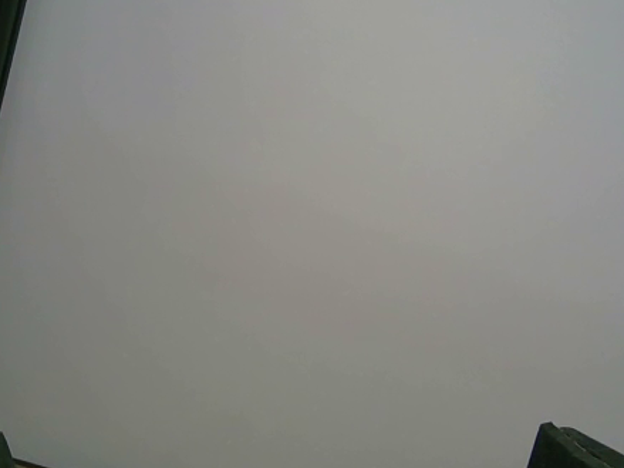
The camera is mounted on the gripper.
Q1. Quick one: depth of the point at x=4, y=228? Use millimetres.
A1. I'd say 589 millimetres.

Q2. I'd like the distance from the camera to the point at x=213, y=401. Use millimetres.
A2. About 656 millimetres from the camera.

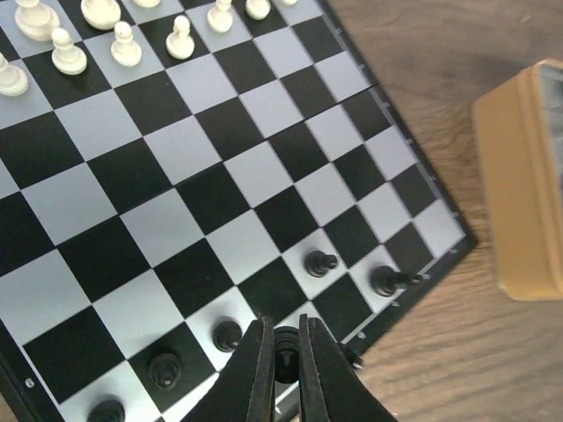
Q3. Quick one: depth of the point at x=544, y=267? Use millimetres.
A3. I'd say 238 millimetres.

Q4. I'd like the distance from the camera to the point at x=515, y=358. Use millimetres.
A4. About 265 millimetres from the camera.

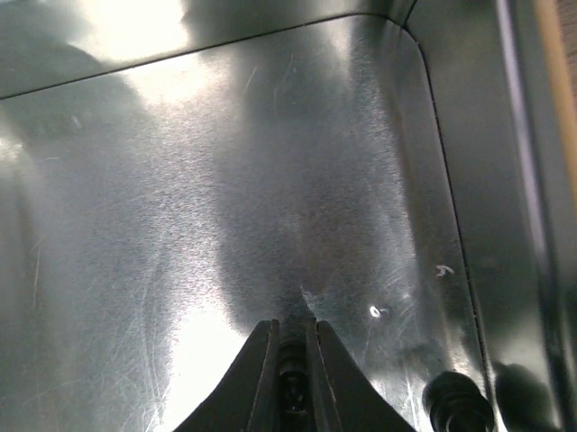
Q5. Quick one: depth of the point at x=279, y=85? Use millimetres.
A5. I'd say 109 millimetres.

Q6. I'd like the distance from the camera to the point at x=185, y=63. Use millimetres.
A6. About 112 millimetres from the camera.

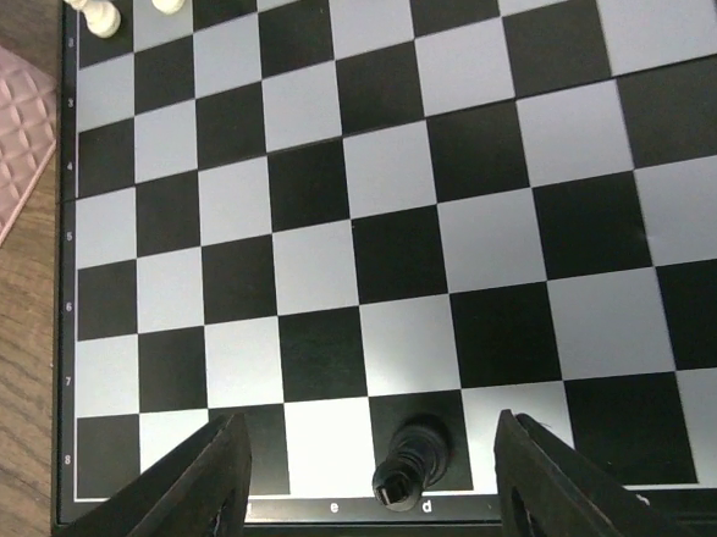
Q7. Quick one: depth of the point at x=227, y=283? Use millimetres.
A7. I'd say 185 millimetres.

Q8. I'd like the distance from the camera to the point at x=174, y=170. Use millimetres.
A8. About 200 millimetres from the camera.

